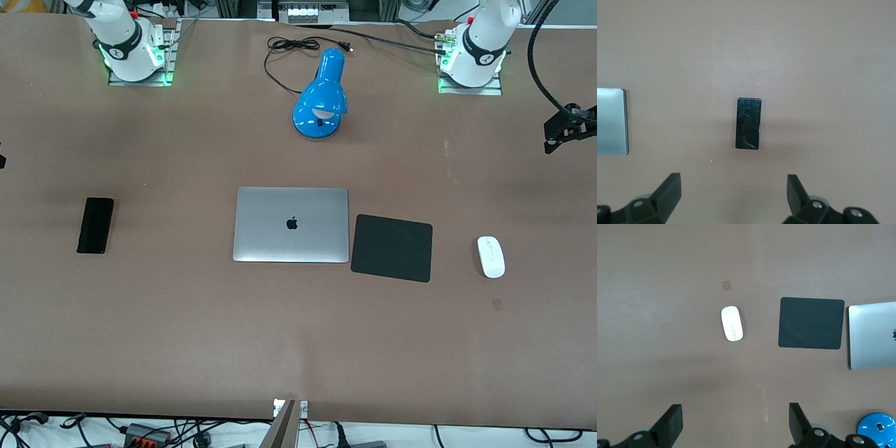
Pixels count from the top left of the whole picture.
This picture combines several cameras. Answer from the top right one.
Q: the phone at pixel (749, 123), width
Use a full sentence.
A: The real-world width of the phone at pixel (749, 123) is close to 2.8 in.
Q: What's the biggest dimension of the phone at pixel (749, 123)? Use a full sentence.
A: End to end, the phone at pixel (749, 123) spans about 6.2 in.
